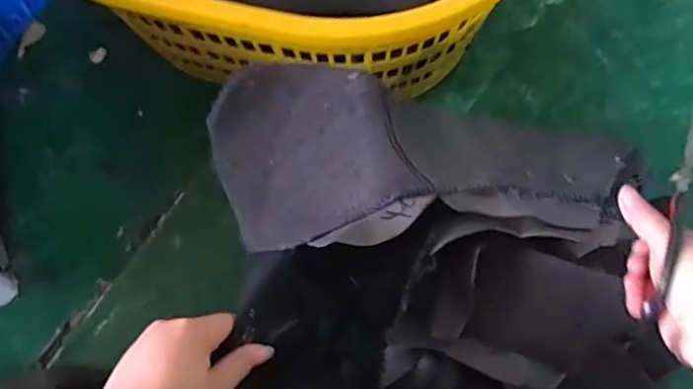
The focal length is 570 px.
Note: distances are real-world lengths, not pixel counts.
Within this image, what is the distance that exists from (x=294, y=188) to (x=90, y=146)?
443 mm

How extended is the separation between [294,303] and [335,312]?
0.032m

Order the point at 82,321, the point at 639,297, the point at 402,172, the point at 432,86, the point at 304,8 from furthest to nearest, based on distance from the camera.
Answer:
the point at 432,86, the point at 82,321, the point at 304,8, the point at 402,172, the point at 639,297

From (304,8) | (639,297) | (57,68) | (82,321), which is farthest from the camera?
(57,68)

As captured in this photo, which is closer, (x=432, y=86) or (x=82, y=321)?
(x=82, y=321)

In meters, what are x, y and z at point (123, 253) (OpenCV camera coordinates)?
(-0.295, 0.078, 0.752)

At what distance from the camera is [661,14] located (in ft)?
2.828

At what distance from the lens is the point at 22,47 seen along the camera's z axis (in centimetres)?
88.9

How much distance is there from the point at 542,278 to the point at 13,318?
64.5cm

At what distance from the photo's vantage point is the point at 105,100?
847 mm

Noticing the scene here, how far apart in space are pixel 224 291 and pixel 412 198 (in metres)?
0.331

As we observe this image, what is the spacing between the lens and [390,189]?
493mm

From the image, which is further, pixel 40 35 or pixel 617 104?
pixel 40 35

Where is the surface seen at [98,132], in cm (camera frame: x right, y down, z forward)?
(-36.0, -9.0, 82.5)

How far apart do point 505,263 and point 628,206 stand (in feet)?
0.410

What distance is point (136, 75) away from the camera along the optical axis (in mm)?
853

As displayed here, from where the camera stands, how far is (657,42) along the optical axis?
0.837 metres

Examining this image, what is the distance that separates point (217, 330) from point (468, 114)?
54.3 cm

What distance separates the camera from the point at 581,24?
0.859 metres

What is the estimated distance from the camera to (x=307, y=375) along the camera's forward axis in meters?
0.394

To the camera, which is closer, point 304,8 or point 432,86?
point 304,8

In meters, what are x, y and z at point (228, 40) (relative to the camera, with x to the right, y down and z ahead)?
(-0.130, -0.169, 0.627)

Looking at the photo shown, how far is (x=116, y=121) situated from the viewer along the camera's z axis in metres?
0.829
